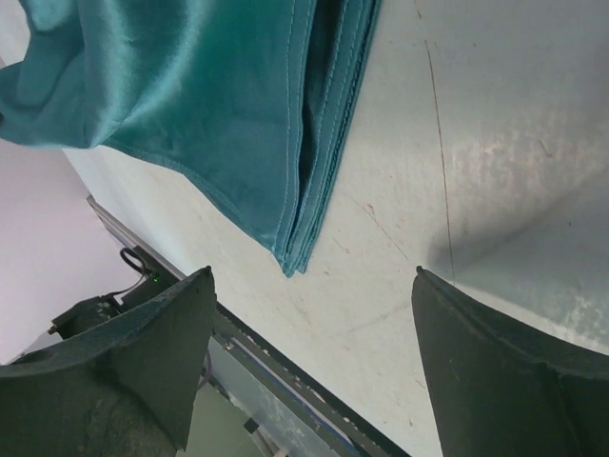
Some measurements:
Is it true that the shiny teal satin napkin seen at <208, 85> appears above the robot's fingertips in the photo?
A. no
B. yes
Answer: B
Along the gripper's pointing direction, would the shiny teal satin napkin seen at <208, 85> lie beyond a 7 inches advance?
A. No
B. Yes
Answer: A
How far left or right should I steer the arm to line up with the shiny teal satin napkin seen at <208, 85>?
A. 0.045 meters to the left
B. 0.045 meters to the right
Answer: A
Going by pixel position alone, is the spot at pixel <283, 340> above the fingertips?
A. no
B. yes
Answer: A
